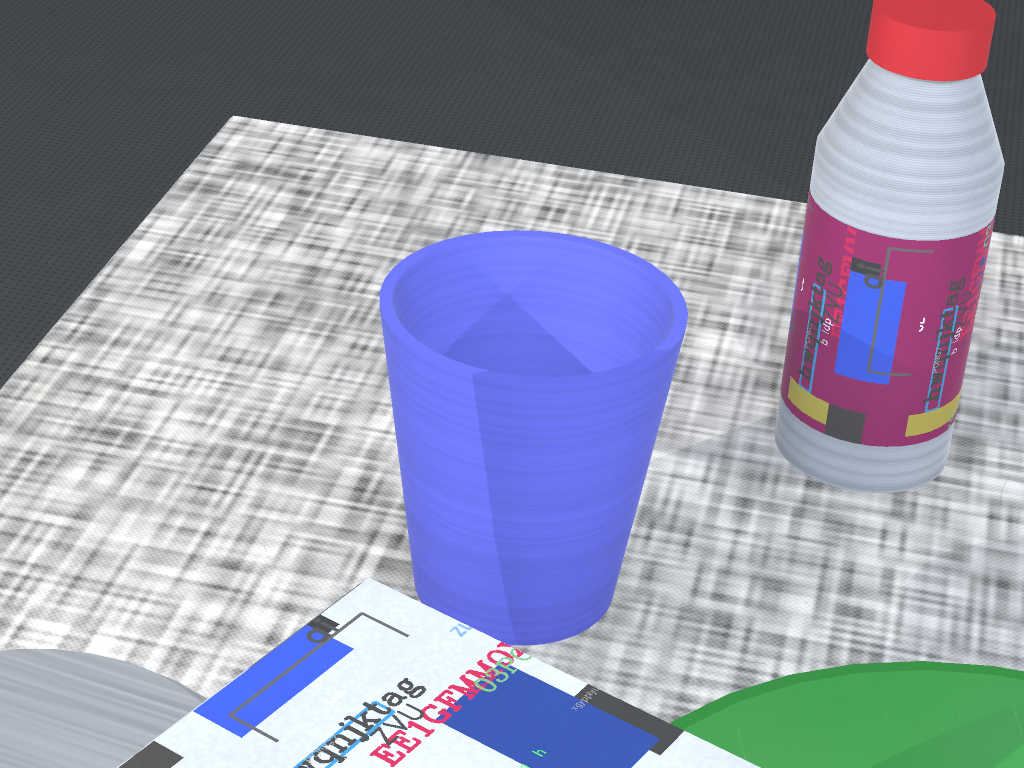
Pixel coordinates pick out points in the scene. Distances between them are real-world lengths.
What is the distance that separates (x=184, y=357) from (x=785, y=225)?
21.0cm

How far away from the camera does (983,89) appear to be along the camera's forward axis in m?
0.533

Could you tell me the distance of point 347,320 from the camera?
0.636m

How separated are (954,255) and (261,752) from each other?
0.335 meters

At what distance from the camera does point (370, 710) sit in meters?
0.251

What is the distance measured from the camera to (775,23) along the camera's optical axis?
2.811 metres

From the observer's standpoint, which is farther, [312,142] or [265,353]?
[312,142]

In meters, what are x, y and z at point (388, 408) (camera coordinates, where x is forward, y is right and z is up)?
(0.596, -0.034, -0.007)

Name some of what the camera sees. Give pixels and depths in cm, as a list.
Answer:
- bottle (893,254): 53.6 cm

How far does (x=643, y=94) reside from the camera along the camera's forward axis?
2.593 m

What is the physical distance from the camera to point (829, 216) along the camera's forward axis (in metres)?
0.543

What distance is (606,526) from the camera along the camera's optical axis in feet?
1.626

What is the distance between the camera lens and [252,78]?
256.9 cm

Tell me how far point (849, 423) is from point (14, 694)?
297 mm

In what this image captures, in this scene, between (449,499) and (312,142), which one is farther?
(312,142)

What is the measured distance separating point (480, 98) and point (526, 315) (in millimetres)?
2058

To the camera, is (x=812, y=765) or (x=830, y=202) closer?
(x=812, y=765)

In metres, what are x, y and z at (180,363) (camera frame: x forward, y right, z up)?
(0.610, -0.095, 0.006)
